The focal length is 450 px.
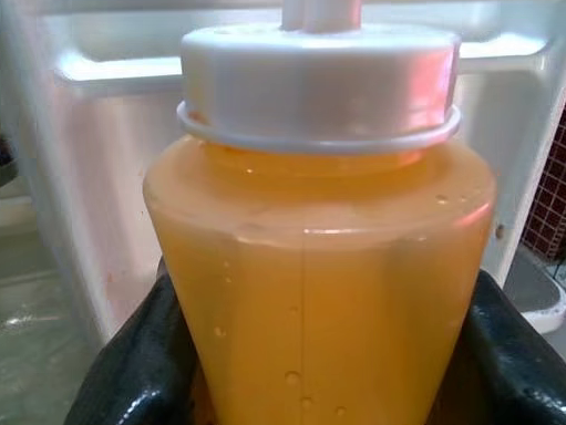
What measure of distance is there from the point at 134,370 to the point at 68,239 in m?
0.302

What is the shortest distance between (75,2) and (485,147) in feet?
1.123

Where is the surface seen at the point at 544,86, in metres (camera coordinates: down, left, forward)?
(-0.097, -0.201, 0.345)

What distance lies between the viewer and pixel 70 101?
28.1cm

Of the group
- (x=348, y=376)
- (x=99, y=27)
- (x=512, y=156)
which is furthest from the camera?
(x=512, y=156)

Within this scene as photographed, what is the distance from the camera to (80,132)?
293mm

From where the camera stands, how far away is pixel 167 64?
279mm

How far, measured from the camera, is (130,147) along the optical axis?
32.5 centimetres

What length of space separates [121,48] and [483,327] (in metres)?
0.268

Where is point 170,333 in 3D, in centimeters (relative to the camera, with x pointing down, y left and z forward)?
(1.7, 1.5, 6.1)

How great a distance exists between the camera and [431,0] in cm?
29.4

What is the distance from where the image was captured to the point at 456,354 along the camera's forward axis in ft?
0.214

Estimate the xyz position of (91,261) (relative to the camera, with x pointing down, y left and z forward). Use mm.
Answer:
(37, 145, 337)

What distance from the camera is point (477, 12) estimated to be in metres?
0.305

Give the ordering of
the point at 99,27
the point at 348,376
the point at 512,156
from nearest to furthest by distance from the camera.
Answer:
the point at 348,376 → the point at 99,27 → the point at 512,156

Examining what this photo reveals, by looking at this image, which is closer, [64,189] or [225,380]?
[225,380]

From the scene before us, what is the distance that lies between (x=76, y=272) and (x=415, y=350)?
33.5 cm

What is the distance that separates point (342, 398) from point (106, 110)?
0.286m

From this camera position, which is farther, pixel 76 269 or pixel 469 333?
pixel 76 269

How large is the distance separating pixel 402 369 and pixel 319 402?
0.012m

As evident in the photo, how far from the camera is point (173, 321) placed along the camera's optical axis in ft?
0.205

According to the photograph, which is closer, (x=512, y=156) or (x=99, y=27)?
(x=99, y=27)

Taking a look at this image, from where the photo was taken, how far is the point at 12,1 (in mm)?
244
